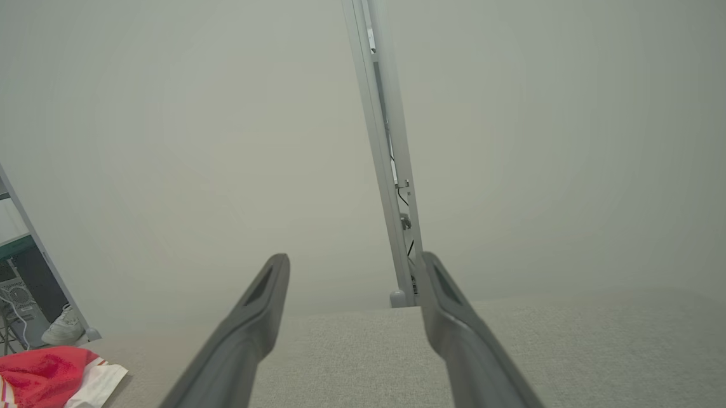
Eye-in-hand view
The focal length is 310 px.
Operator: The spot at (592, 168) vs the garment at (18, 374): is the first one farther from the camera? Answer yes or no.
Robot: Yes
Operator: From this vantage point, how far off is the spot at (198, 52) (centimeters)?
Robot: 63.3
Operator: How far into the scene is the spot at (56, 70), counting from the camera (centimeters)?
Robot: 65.7
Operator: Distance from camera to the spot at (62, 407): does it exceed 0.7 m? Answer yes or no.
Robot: No
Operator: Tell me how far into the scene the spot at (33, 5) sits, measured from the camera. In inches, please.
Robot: 24.3
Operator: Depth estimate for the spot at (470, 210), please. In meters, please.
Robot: 0.664
